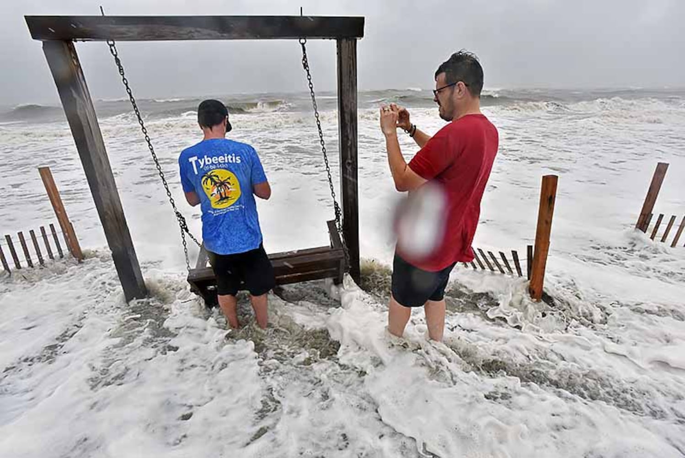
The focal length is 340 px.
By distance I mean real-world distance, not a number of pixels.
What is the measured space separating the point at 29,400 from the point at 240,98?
127 ft

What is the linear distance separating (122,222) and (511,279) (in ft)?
13.3

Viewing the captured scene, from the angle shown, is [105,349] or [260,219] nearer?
[105,349]

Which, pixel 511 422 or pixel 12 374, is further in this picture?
pixel 12 374

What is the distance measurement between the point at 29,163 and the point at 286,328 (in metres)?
14.4

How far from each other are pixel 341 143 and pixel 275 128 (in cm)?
1624

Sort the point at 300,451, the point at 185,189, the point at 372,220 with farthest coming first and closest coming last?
1. the point at 372,220
2. the point at 185,189
3. the point at 300,451

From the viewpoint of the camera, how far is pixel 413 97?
32500mm

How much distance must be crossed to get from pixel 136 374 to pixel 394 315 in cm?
206

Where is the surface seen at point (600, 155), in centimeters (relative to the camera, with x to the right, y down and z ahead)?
(840, -237, 1110)

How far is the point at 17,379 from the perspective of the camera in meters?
2.73

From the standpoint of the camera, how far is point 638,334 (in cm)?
297

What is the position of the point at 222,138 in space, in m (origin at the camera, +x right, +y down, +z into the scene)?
(-0.83, -0.63, 2.36)

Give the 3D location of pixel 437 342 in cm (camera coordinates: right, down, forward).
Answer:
(78, 92, 278)

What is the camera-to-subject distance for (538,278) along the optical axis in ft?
11.2

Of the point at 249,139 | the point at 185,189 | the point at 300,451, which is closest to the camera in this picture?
the point at 300,451

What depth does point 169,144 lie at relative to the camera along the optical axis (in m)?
15.4

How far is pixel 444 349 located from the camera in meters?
2.73

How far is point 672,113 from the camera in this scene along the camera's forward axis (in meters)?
21.0

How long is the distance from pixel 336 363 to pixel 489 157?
1.91 meters

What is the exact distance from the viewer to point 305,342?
302 centimetres

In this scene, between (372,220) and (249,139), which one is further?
(249,139)

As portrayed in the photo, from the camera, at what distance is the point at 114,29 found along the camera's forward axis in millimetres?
2510
